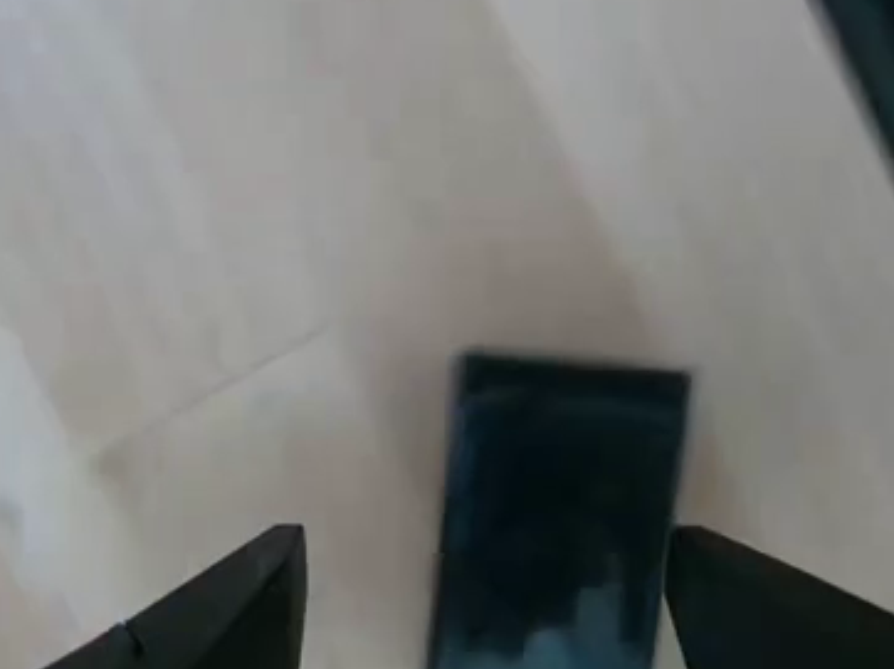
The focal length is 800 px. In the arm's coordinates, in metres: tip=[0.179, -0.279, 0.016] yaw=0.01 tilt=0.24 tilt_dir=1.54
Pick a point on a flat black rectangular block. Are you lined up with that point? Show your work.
Flat black rectangular block: at (554, 554)
Going straight down, the gripper lands at: (479, 536)
Offset right in the image: about 0.011 m
Offset up in the image: about -0.003 m
Image right, in the arm's axes = (cos(yaw), sin(yaw)) = (cos(0.01), sin(0.01)) = (1.000, 0.010)
Image up, in the arm's axes = (-sin(yaw), cos(yaw)) = (-0.010, 1.000)
Move = offset right * image right + offset up * image up = 0.011 * (1.000, 0.010) + (-0.003) * (-0.010, 1.000) = (0.011, -0.003) m
Goal = tip + move = (0.179, -0.279) + (0.011, -0.003) = (0.190, -0.282) m
Distance to move = sqrt(0.011^2 + (-0.003)^2) = 0.011 m
Lined up (within 0.02 m)? 0.011 < 0.02, so yes
